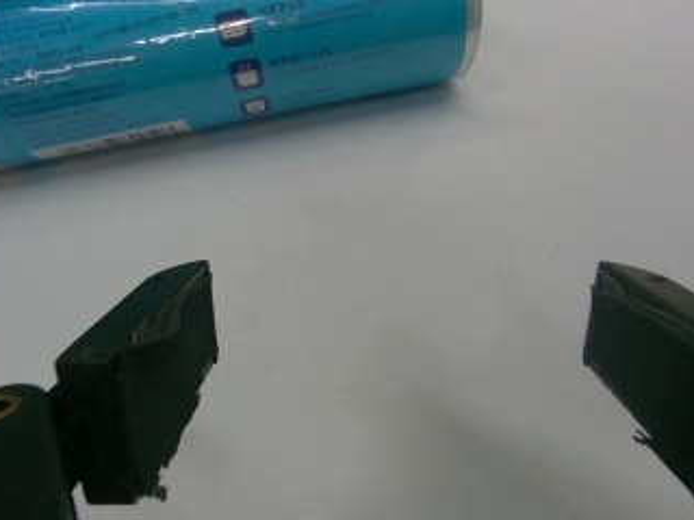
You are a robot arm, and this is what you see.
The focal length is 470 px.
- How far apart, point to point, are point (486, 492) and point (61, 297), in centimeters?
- Close to 14.8 centimeters.
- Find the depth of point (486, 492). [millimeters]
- It's roughly 122 millimeters from the lens.
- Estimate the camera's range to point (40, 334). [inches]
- I'd say 6.1 inches.
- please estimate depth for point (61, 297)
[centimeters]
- Around 16.3 centimeters.
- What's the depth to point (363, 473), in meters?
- Around 0.126 meters.
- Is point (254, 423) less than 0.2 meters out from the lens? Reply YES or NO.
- YES.
